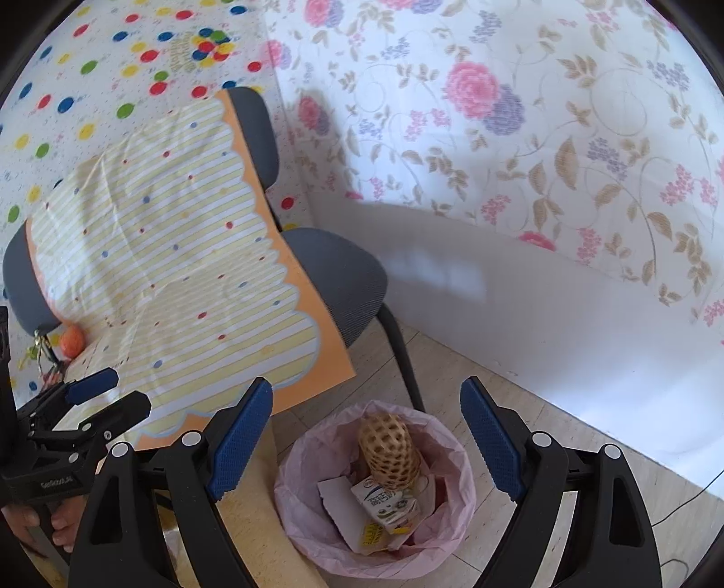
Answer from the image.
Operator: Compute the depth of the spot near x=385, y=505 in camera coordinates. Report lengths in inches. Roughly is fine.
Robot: 14
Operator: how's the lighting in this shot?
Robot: it's bright enough to see everything, with softer shadows low on the wall and around the bin.
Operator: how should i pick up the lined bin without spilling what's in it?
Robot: grip the rim and keep it upright
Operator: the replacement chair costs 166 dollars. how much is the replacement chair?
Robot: 166 dollars
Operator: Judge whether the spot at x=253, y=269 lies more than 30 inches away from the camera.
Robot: No
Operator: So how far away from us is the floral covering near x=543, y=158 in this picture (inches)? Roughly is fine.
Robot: 13
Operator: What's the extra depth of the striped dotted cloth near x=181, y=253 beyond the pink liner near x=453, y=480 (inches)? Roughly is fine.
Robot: 6
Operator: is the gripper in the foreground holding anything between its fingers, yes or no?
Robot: no
